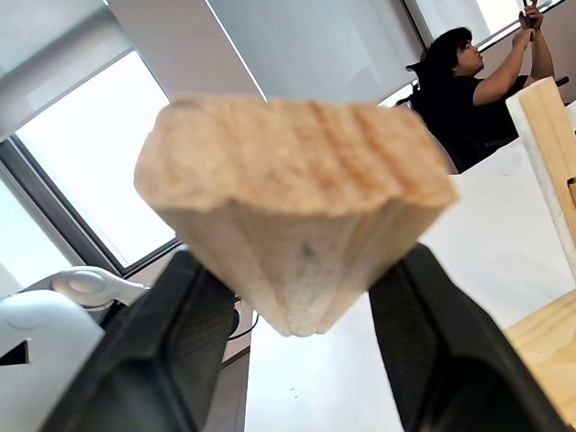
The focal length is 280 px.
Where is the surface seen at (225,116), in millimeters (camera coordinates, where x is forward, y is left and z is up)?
(61, 13, 21)

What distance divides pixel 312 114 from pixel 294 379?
0.458 m

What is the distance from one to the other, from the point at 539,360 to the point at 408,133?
0.305 metres

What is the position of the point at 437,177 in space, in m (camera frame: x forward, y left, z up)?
(0.057, -0.030, 0.008)

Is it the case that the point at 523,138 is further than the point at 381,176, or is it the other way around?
the point at 523,138

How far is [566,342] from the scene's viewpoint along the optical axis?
0.238 meters

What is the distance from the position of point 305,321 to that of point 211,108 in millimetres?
76

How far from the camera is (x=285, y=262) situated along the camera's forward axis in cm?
6.2

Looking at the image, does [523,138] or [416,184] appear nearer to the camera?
[416,184]

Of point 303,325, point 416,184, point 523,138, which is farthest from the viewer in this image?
point 523,138

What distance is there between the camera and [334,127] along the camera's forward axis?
0.062 meters

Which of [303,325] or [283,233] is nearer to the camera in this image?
[283,233]

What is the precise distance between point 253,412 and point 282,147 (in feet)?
1.554

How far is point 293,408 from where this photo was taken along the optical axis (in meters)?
0.379

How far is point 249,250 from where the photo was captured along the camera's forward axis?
0.060 metres

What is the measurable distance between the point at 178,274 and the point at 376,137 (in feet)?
0.180

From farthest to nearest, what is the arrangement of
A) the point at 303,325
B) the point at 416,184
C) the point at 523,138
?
the point at 523,138
the point at 303,325
the point at 416,184

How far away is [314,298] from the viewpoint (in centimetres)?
8.0

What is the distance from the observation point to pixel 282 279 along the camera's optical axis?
6.8 cm

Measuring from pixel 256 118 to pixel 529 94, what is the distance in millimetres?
301

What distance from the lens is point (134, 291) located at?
1.215 ft

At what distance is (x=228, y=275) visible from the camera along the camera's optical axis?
6.8 centimetres

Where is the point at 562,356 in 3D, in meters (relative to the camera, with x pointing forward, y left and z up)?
(0.230, -0.239, -0.122)
